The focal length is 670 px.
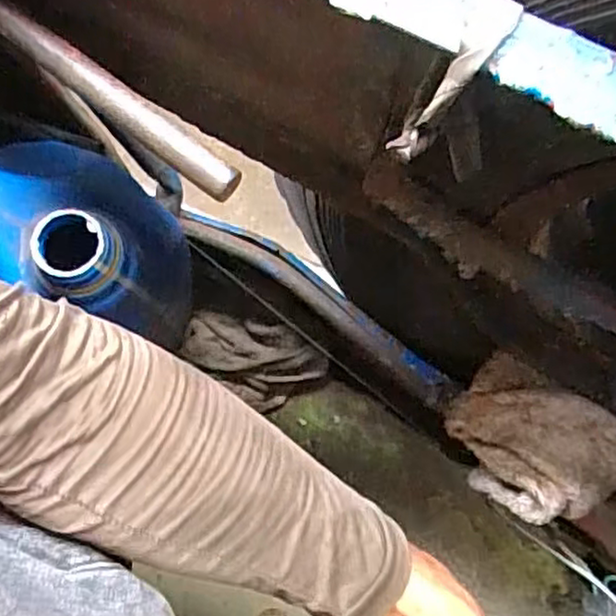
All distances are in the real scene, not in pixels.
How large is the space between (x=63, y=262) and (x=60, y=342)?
88 millimetres

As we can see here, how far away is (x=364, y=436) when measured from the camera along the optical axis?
2.221 feet

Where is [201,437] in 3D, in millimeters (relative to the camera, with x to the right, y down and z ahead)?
(-47, 56, 298)

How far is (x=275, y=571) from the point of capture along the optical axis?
0.322 metres

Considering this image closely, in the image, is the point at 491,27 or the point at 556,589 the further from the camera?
the point at 556,589

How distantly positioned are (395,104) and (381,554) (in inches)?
8.27

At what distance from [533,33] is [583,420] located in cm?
30.5

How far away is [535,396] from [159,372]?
0.267 m

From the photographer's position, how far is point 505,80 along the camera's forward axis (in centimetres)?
19.8

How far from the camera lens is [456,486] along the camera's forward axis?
0.644 metres

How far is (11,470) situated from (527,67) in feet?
0.793

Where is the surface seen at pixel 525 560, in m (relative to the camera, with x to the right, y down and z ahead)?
(0.199, 0.231, 0.648)

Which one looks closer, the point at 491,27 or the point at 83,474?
the point at 491,27

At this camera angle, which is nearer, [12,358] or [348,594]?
[12,358]

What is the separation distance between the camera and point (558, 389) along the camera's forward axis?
458 millimetres

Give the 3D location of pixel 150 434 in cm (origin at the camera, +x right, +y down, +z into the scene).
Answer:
(-6.7, 5.3, 28.5)

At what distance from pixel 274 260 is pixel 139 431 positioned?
266 millimetres

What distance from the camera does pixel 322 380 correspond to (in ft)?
2.179

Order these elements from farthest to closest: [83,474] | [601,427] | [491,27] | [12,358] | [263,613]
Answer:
[263,613] → [601,427] → [83,474] → [12,358] → [491,27]

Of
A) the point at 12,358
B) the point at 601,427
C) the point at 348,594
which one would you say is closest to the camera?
the point at 12,358

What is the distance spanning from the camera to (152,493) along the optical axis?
0.291m

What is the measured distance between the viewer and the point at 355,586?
330 millimetres

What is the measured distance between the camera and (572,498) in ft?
1.405
